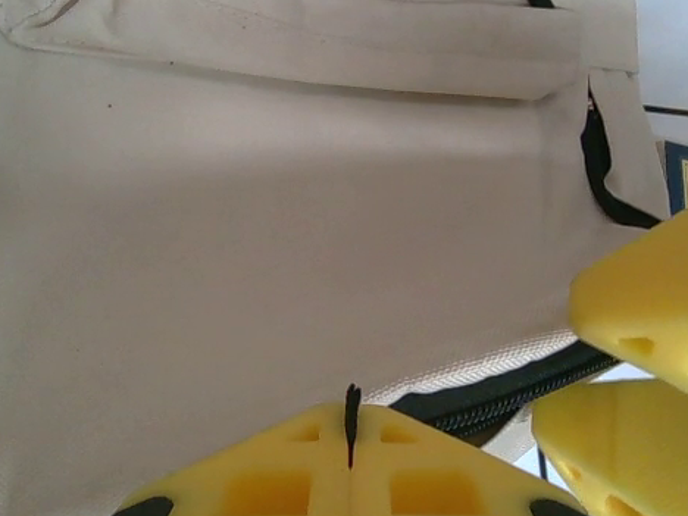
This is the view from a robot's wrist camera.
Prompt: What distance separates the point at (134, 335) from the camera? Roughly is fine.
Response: about 19 cm

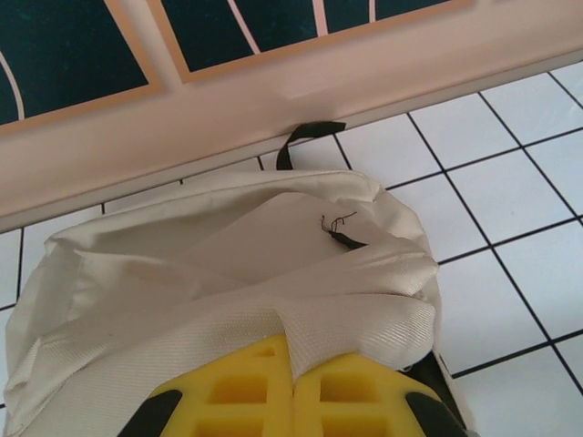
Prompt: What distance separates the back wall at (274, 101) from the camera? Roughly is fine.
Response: about 43 cm

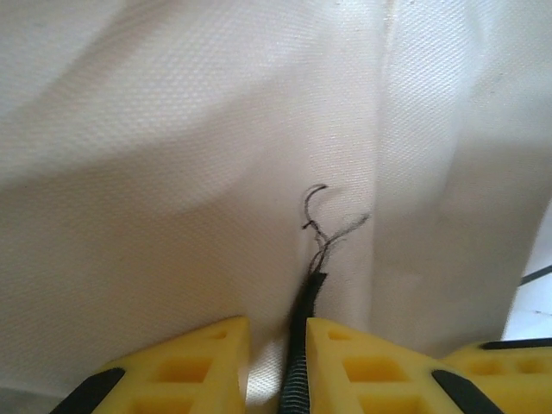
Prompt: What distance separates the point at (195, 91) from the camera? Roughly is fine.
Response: about 7 cm

